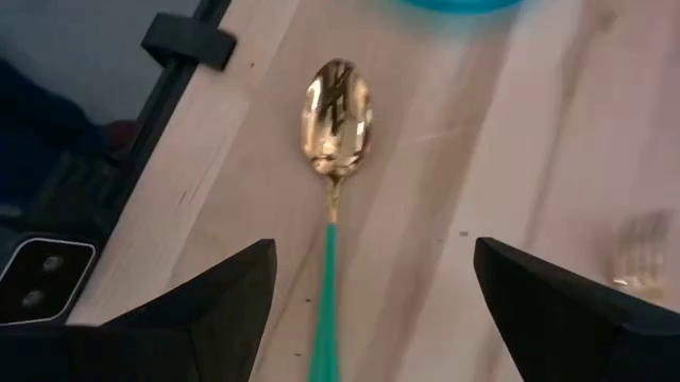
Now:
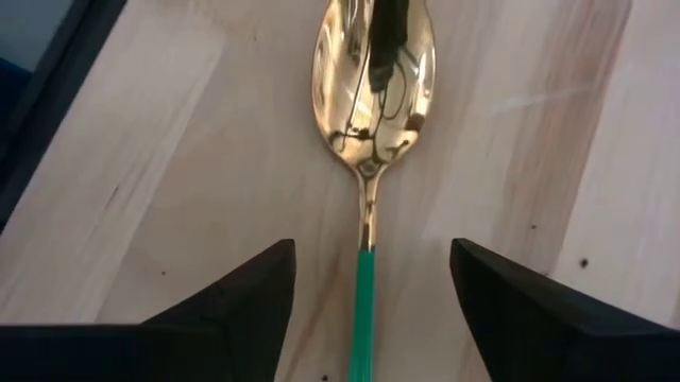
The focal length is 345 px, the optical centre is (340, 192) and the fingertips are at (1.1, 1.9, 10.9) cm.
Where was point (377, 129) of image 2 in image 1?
[337, 155]
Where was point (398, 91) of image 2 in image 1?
[350, 134]
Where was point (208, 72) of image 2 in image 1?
[239, 123]
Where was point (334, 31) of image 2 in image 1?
[314, 100]
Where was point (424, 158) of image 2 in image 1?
[369, 172]
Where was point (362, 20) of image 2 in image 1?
[328, 94]
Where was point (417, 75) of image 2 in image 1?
[360, 125]
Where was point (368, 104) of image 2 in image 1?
[332, 142]
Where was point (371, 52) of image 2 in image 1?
[333, 115]
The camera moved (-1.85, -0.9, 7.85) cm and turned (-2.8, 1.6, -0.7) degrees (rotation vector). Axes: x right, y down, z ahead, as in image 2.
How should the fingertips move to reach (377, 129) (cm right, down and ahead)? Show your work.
In image 1: (337, 155)
Lens distortion: small
With the camera's turn undone = (337, 155) rotated by (2.8, -1.6, 0.7) degrees = (328, 138)
Parallax in x = 328 − 377 = -49 px
Pixels from centre = 328 − 340 = -12 px
Depth = (focal length × move right − pixels from centre × move ahead) ÷ parallax = (345 × (-1.85) − (-12) × 7.85) ÷ (-49) = (-638.25 − (-94.2)) ÷ (-49) = -544.05 ÷ (-49) = 11.1 cm
Right of the camera = (x − centre x) × depth ÷ focal length = (377 − 340) × 11.1 ÷ 345 = 1.2 cm
Down from the camera = (y − centre y) × depth ÷ focal length = (129 − 192) × 11.1 ÷ 345 = -2.0 cm
Offset = (right, down, depth) − fingertips = (1.2, -2.0, 11.1) − (1.1, 1.9, 10.9) = (0.1, -3.9, 0.2) cm
Between the fingers? no
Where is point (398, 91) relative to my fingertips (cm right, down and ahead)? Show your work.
In image 1: (350, 134)
Lens distortion: small
With the camera's turn undone = (350, 134) rotated by (2.8, -1.6, 0.7) degrees = (341, 117)
Parallax in x = 341 − 398 = -57 px
Pixels from centre = 341 − 340 = 1 px
Depth = (focal length × move right − pixels from centre × move ahead) ÷ parallax = (345 × (-1.85) − 1 × 7.85) ÷ (-57) = (-638.25 − 7.85) ÷ (-57) = -646.1 ÷ (-57) = 11.3 cm
Right of the camera = (x − centre x) × depth ÷ focal length = (398 − 340) × 11.3 ÷ 345 = 1.9 cm
Down from the camera = (y − centre y) × depth ÷ focal length = (91 − 192) × 11.3 ÷ 345 = -3.3 cm
Offset = (right, down, depth) − fingertips = (1.9, -3.3, 11.3) − (1.1, 1.9, 10.9) = (0.8, -5.2, 0.4) cm
Between the fingers? no
